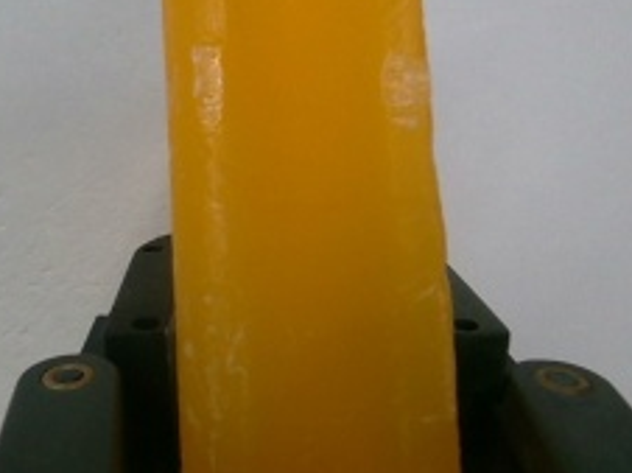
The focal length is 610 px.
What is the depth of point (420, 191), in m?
0.075
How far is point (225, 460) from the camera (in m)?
0.070
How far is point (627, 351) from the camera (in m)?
0.132
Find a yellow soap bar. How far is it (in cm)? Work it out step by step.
Location: (311, 298)
Opposite edges: (178, 306), (446, 290)
Size in pixels = √((446 - 178)² + (306 - 290)²) = 268 px
Physical size ≈ 3.3 cm
Distance = focal length × physical size / size in pixels = 610 × 3.3 / 268 = 7.5 cm
